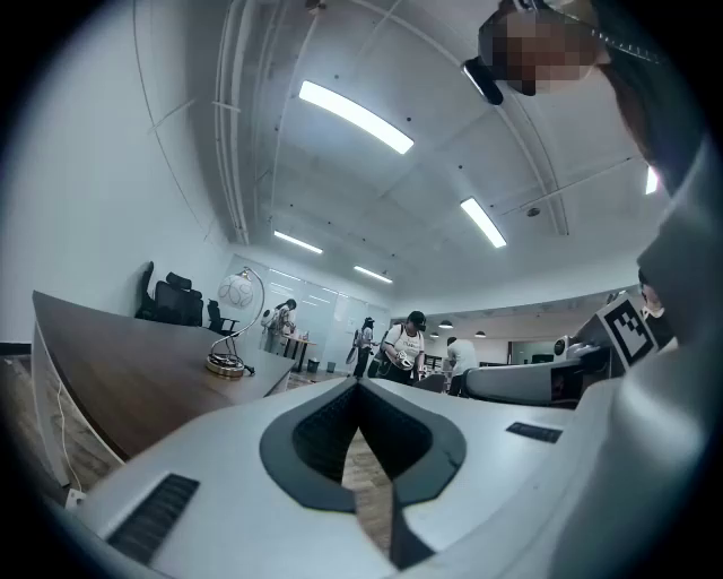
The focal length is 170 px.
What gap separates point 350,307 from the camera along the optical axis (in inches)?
206.01

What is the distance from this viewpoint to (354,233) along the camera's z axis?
14.219 ft

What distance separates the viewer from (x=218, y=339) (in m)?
0.903

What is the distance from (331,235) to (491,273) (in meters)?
4.184

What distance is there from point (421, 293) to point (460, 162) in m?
3.804

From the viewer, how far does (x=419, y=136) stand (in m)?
1.769

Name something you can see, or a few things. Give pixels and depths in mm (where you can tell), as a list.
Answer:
- table lamp [226,365]: 480 mm
- dark brown table [113,378]

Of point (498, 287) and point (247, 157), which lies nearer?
point (247, 157)

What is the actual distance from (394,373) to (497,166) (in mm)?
3168

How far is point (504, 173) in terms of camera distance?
180.2cm

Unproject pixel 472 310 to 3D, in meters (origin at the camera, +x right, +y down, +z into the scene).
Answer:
(2.754, 0.511, 3.775)

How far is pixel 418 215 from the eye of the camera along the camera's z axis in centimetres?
324.4

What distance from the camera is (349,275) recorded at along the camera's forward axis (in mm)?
5372

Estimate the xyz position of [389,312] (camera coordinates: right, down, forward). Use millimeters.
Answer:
(972, 804, 5898)

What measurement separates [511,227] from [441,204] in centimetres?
156.9

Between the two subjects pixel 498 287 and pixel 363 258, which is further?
pixel 363 258

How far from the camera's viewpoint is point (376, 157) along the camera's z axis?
225.8 cm

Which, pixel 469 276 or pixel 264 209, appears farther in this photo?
pixel 469 276
